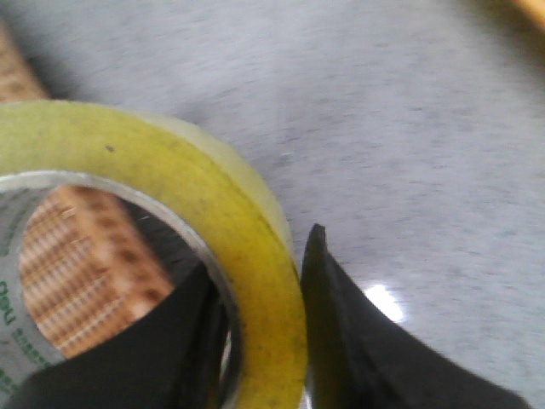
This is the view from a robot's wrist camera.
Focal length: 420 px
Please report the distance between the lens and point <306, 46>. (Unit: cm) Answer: About 29.8 cm.
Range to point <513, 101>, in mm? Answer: About 285 mm.
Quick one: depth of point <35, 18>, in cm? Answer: About 30.7 cm.
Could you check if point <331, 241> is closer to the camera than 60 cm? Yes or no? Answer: Yes.
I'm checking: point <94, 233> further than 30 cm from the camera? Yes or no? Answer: No.
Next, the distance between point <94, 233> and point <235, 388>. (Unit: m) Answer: About 0.148 m.
